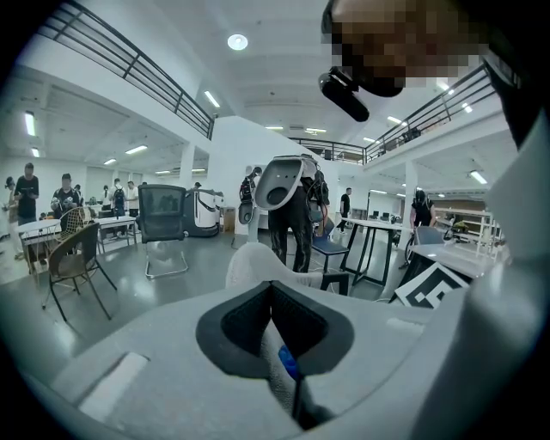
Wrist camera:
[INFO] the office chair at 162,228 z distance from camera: 46 in.
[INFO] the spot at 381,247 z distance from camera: 106 in.
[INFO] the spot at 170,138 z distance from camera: 115 in.
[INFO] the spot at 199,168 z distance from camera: 221 in.
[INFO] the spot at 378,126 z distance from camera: 193 in.
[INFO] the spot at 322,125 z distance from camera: 249 in.
